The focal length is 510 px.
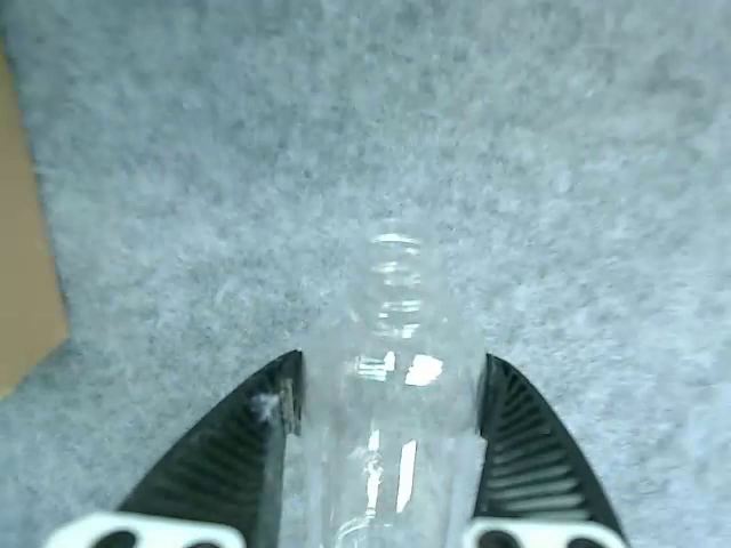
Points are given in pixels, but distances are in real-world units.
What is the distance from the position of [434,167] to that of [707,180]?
8.5 centimetres

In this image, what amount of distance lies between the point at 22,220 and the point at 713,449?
0.248 metres

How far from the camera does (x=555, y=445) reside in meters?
0.094

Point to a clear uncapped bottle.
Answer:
[396, 287]

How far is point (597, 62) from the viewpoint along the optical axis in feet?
0.486

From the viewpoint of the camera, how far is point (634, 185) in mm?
161

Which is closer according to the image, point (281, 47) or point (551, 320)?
point (281, 47)

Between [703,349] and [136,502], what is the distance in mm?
183

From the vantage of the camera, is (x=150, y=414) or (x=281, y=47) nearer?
(x=281, y=47)

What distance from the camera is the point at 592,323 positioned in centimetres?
17.7

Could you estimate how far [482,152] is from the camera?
157 mm

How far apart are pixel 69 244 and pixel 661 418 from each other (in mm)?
214

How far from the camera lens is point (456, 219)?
16.4 cm

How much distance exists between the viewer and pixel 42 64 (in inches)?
5.78

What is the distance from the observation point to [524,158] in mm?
157

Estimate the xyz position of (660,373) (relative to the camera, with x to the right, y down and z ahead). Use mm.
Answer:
(101, 35, 184)

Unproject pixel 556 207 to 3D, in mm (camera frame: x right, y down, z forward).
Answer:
(56, -21, 163)
